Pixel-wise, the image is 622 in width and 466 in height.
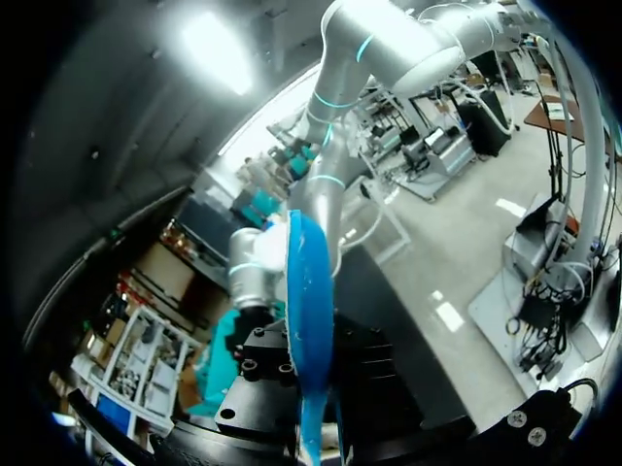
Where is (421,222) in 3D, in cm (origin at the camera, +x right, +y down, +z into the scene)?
(87.6, -13.3, 156.6)

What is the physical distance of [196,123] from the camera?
3372mm

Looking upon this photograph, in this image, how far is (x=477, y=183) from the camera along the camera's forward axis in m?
1.296

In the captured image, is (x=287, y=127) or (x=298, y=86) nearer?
(x=287, y=127)

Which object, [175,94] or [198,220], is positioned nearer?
[198,220]

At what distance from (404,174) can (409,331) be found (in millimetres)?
2047

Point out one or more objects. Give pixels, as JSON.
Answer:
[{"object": "insole", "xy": [308, 320]}]

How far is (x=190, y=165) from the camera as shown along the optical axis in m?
4.602

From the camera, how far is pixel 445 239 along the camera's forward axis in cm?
127.7

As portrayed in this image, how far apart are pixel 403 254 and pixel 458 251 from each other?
45.3 centimetres

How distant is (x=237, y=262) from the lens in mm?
409

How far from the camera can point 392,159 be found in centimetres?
267.5

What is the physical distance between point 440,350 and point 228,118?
18.217 feet

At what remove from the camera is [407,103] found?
146.1cm

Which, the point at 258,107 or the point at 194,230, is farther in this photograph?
the point at 258,107

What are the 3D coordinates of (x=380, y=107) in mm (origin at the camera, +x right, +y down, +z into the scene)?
(1104, -2281, 2914)

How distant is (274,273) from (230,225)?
150.8cm

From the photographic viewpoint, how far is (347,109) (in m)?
0.378
